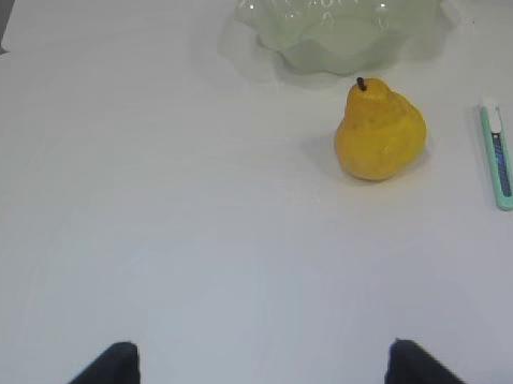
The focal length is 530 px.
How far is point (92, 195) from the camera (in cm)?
50.3
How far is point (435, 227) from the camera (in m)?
0.424
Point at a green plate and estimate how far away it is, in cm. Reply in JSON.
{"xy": [338, 48], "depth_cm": 58.5}
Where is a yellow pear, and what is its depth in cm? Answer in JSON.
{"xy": [379, 134], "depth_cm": 41.4}
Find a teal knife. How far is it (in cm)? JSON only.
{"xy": [497, 156], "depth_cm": 45.0}
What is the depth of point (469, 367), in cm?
35.4
